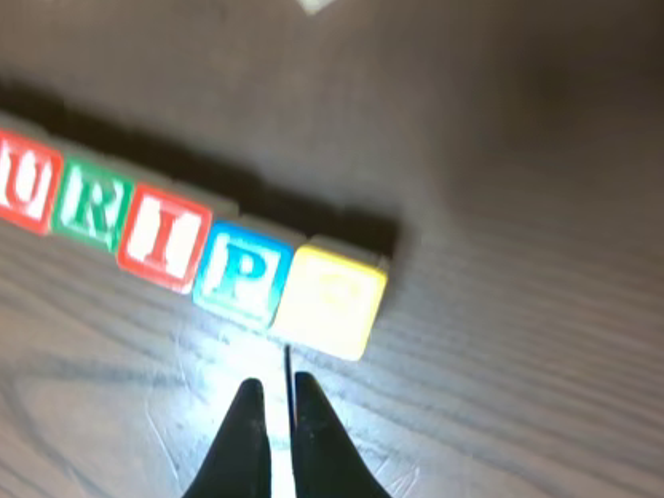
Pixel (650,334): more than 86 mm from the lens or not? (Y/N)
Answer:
Y.
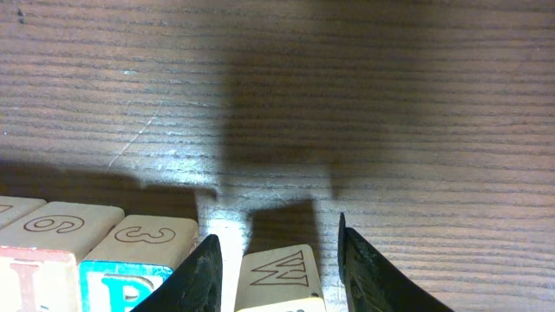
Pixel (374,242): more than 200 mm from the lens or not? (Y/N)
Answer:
N.
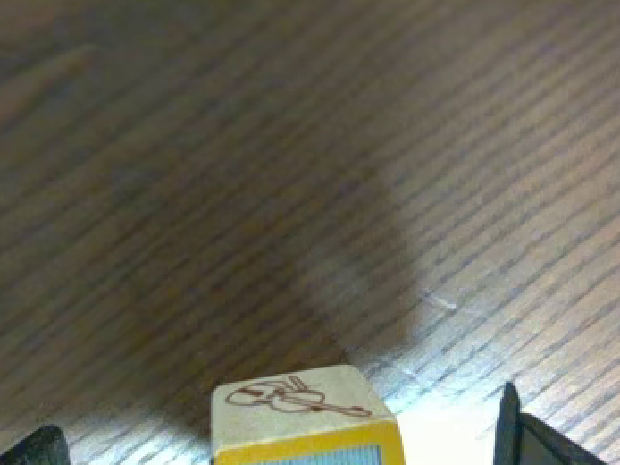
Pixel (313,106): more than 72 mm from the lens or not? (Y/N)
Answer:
Y.
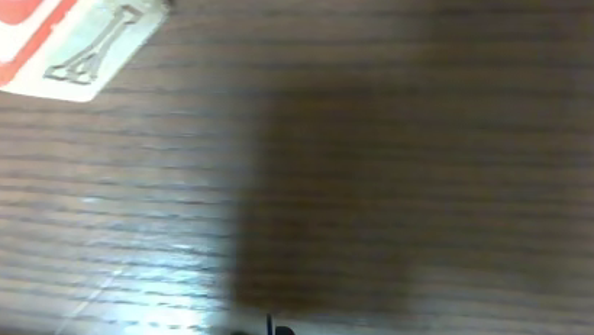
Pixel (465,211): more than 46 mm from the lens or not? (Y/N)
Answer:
Y.
